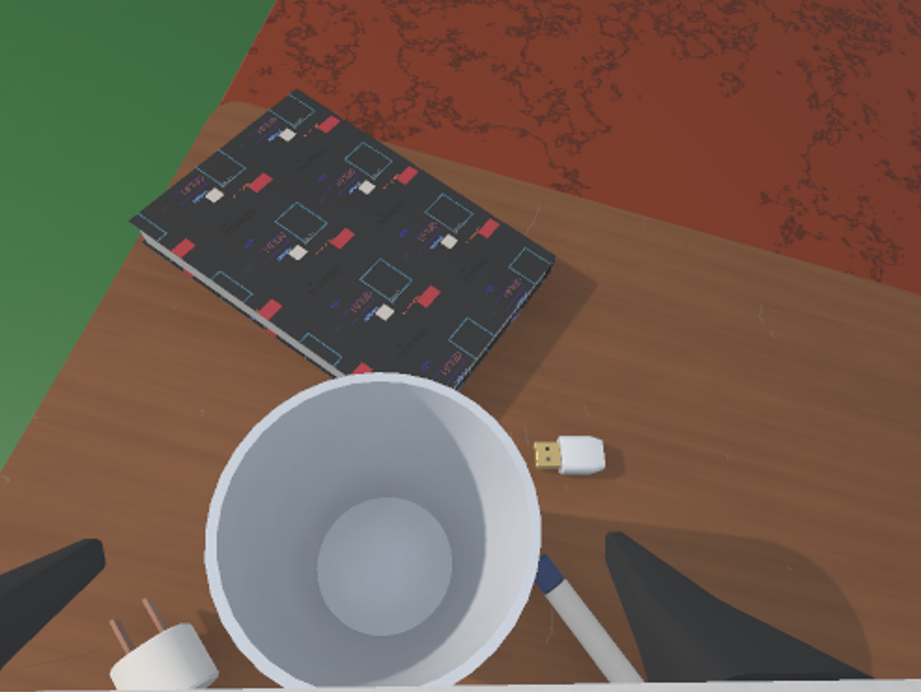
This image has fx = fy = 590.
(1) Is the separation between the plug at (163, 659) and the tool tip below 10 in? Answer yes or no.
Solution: yes
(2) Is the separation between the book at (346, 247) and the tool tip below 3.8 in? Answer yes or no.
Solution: no
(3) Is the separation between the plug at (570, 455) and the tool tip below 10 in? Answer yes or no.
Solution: yes
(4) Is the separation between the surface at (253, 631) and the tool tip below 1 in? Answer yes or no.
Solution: no
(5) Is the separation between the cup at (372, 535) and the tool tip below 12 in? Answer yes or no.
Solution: yes
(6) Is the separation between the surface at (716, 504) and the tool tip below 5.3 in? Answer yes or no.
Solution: no
